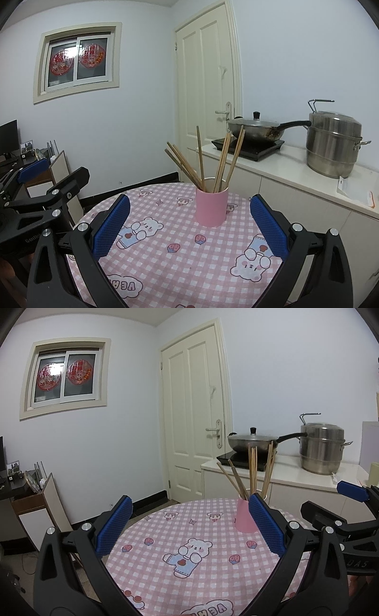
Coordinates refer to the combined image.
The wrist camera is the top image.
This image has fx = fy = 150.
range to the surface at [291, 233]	63 mm
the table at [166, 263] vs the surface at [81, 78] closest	the table at [166, 263]
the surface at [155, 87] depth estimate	1637 mm
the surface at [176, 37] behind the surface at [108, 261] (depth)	1249 mm
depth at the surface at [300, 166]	524 mm
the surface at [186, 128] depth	1729 mm
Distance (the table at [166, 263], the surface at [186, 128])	1564 mm
